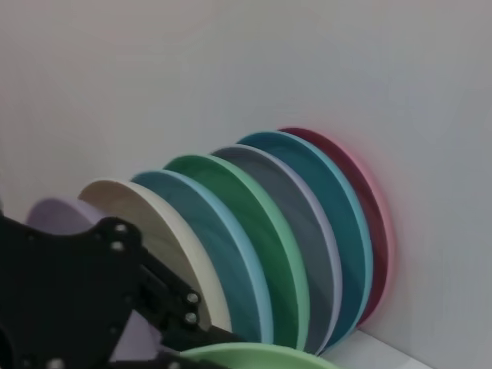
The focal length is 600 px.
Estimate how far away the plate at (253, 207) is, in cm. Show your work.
Physical span ≈ 14.1 cm
Opposite edges: (202, 157), (308, 325)
Span in pixels = √((308 − 202)² + (325 − 157)²) = 199 px
Depth = focal length × physical span / span in pixels = 600 × 14.1 / 199 = 42.5 cm
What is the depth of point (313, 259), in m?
0.44
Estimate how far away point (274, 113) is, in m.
0.55
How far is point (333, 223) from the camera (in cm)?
45.4
